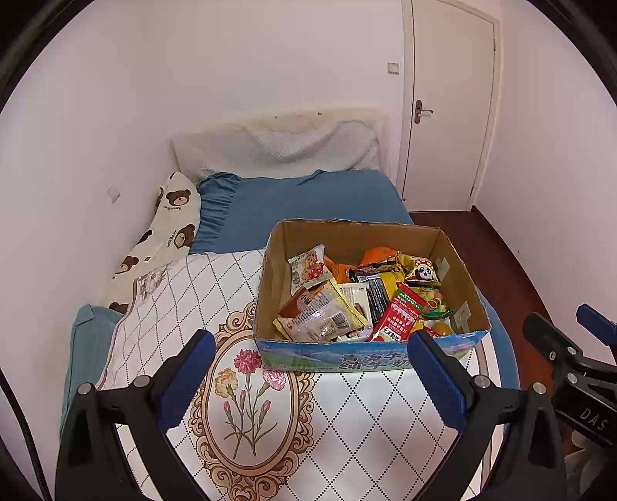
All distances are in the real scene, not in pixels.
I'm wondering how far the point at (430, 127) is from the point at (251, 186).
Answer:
140.0 cm
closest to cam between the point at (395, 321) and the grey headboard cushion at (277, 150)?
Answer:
The point at (395, 321)
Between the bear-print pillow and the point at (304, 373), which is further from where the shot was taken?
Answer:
The bear-print pillow
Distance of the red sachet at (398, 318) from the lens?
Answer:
35.1 cm
